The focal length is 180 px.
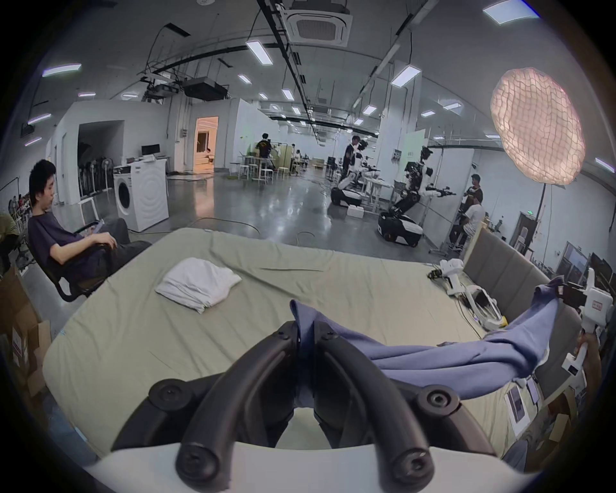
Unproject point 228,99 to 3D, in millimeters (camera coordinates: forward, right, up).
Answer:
(4770, -2936, 5425)

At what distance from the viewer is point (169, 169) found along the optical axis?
5.070m

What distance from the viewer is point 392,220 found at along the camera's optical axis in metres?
2.471

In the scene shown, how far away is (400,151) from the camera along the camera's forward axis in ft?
15.401

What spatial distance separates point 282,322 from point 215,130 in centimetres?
760.9

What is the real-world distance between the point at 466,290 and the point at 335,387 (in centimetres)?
106.7

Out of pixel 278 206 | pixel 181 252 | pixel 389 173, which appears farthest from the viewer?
pixel 389 173

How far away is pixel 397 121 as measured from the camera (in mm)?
4356

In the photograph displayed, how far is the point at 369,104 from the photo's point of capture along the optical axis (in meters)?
5.038

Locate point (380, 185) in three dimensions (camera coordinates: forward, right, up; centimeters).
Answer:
(342.7, 147.4, 127.2)

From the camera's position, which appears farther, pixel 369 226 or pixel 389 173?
pixel 389 173

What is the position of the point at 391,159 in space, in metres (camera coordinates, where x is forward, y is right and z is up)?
(4.864, 2.586, 2.720)

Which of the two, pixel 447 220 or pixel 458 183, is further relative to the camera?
pixel 447 220

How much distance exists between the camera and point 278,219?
2683mm

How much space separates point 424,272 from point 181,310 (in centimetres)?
120.7

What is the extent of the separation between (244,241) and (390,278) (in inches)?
30.49

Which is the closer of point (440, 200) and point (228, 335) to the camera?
point (228, 335)

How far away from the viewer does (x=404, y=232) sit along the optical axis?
2.430 meters

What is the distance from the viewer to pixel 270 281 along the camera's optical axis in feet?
2.247

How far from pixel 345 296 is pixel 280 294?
0.246 m

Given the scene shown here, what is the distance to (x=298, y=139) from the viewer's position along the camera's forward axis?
6.095 m

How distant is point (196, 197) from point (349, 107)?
6525mm

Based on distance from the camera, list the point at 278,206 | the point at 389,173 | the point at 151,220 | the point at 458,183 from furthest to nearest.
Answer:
the point at 389,173, the point at 278,206, the point at 458,183, the point at 151,220
